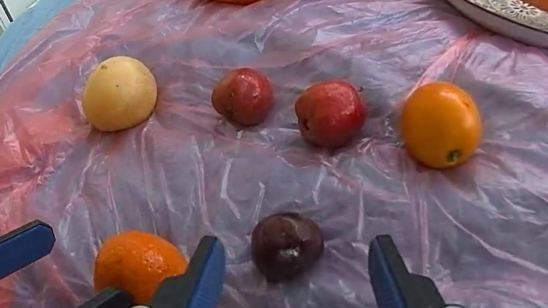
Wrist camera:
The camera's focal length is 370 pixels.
Looking at this photo, which side of the small orange at (441, 126) holds the red fruit at (331, 112), left or right? left
If a line-scan sensor read this frame column by column starting from the right edge, which would it capture first, the red fruit at (331, 112) or the small orange at (441, 126)? the small orange
